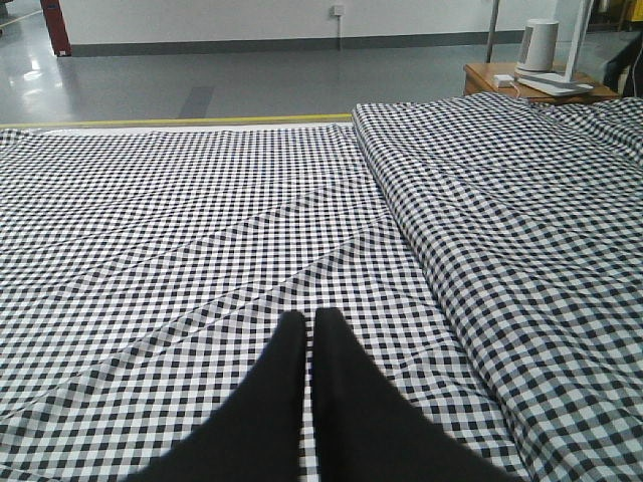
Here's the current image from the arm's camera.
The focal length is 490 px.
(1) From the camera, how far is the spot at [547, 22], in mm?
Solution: Close to 1798 mm.
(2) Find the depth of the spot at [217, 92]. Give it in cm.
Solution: Maybe 364.0 cm.
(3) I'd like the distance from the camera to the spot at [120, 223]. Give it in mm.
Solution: The spot at [120, 223] sits about 1035 mm away.
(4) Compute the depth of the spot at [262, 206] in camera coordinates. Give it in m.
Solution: Estimated at 1.075 m.
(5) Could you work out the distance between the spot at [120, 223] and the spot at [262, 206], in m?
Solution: ~0.297 m
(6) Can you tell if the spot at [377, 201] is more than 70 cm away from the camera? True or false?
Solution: True
